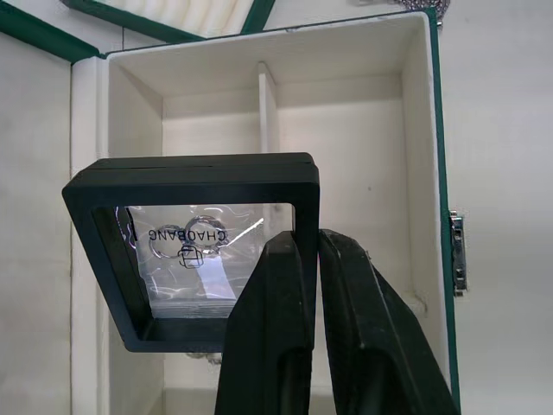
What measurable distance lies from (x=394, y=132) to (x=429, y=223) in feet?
0.224

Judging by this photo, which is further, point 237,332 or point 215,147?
point 215,147

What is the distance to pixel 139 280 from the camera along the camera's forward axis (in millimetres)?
117

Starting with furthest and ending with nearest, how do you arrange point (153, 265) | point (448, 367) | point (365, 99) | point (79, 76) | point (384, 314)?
1. point (365, 99)
2. point (79, 76)
3. point (448, 367)
4. point (153, 265)
5. point (384, 314)

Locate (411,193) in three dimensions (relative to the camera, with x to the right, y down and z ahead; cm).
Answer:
(7.9, -0.8, 19.6)

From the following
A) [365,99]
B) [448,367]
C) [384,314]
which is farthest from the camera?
[365,99]

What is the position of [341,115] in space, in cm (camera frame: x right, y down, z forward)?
(4.1, -5.7, 21.1)

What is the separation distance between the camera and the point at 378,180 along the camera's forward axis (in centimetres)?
20.6

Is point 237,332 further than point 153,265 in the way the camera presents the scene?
No

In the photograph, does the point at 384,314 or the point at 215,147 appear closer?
the point at 384,314

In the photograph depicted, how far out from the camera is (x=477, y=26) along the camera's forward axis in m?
0.208

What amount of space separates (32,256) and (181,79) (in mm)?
127

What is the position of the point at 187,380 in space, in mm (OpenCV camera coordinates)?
(-58, 115, 221)

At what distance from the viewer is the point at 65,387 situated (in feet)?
0.561

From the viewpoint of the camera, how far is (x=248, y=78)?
20.8 cm

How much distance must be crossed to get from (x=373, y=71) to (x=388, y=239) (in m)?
0.102

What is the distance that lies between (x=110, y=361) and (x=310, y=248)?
136mm

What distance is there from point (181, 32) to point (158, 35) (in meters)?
0.021

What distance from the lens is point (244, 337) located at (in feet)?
0.201

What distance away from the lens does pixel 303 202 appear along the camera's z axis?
0.297ft

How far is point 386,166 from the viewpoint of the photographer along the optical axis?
0.206 metres

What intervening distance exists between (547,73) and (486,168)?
6.8 centimetres

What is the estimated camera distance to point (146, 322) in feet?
0.397
